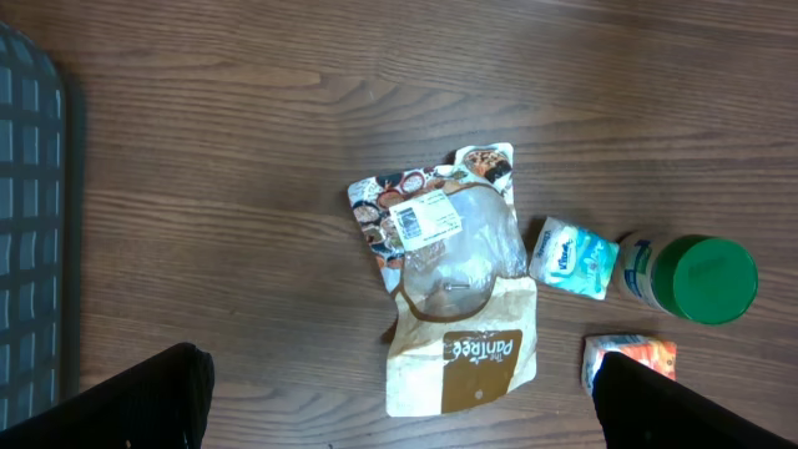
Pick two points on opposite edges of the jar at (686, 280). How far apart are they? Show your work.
Actual span ≈ 6.1 cm
Edge pixels: (680, 315), (695, 234)
Span in pixels = sqrt((695 - 680)^2 + (315 - 234)^2) = 82 px
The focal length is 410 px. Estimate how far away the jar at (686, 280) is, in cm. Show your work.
Distance = focal length * actual span / span in pixels = 410 * 6.1 / 82 = 30.5 cm
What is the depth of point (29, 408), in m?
0.290
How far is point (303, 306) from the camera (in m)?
0.365
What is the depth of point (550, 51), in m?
0.363
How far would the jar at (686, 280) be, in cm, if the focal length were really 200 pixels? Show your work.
Distance = focal length * actual span / span in pixels = 200 * 6.1 / 82 = 14.9 cm
